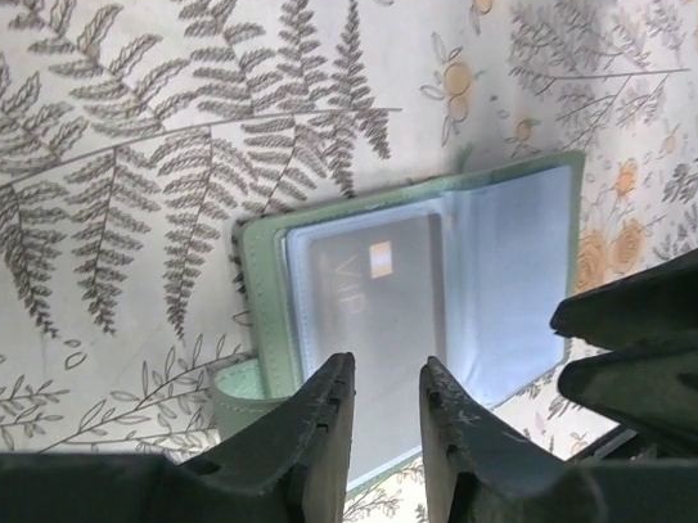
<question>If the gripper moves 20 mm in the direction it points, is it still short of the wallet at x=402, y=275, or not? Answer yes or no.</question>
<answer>yes</answer>
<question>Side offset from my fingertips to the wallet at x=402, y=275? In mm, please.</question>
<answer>Something like 6 mm to the right.</answer>
